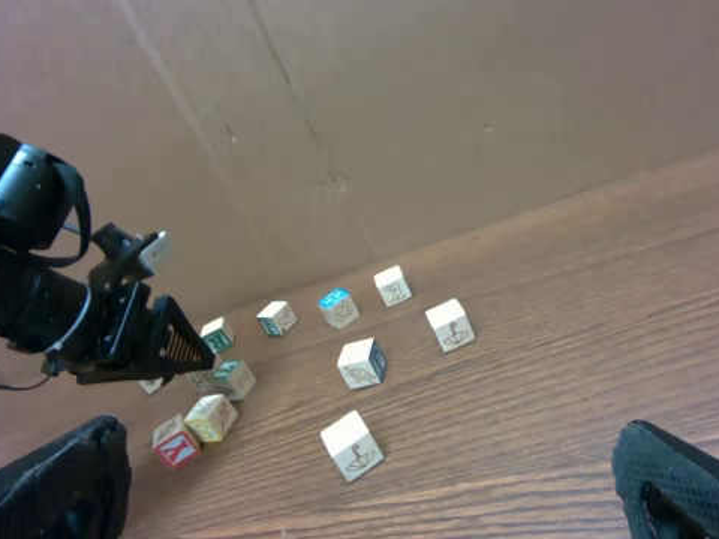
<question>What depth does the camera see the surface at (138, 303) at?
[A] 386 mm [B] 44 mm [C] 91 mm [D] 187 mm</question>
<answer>A</answer>
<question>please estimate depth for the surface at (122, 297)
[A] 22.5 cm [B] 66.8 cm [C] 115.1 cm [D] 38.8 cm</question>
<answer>D</answer>
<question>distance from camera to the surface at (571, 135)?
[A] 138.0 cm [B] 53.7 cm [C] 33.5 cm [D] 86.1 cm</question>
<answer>B</answer>
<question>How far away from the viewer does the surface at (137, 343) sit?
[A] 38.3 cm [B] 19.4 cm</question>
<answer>A</answer>
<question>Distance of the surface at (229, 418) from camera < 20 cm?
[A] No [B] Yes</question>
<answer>A</answer>
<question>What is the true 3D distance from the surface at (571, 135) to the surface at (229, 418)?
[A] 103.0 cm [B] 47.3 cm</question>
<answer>B</answer>
